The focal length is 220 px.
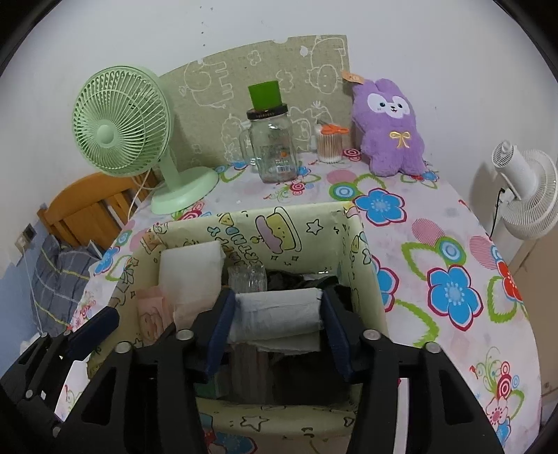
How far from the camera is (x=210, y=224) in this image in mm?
180

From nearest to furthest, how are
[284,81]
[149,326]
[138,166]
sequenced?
[149,326] < [138,166] < [284,81]

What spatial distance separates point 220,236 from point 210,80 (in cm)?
41.4

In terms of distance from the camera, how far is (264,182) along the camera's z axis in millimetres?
405

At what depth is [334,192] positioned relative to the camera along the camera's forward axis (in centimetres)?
34.2

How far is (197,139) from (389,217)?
46.9 centimetres

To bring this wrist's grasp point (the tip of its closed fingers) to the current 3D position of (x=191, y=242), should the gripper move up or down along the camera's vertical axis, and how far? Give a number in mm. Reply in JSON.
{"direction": "up", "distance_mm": 33}

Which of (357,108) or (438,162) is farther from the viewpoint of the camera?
(438,162)

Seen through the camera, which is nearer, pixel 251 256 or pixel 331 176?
pixel 251 256

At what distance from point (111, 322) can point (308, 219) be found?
0.580 feet

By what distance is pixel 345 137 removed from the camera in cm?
44.7

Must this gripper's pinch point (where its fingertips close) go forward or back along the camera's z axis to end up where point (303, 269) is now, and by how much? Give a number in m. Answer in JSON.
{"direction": "forward", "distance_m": 0.076}

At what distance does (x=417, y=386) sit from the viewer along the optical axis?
52 millimetres

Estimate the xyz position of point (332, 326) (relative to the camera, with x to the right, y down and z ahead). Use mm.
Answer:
(25, 39, 89)

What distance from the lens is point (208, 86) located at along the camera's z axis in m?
0.380

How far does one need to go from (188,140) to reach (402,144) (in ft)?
1.607

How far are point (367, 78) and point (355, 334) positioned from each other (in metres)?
0.504

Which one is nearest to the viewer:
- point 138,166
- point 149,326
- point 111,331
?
point 111,331

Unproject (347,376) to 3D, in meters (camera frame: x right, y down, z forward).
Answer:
(0.026, 0.050, 0.064)

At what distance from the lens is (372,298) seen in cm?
10.4

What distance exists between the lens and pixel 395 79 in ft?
1.084

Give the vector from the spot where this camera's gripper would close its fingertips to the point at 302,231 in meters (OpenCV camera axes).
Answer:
(0.020, -0.043, 0.046)

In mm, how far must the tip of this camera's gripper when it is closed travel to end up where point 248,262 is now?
82

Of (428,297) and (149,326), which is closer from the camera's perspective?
(149,326)

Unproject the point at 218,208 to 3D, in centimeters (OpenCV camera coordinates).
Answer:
(-10.6, -5.5, 37.2)

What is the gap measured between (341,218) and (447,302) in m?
0.158

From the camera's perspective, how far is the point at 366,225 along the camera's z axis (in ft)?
0.906
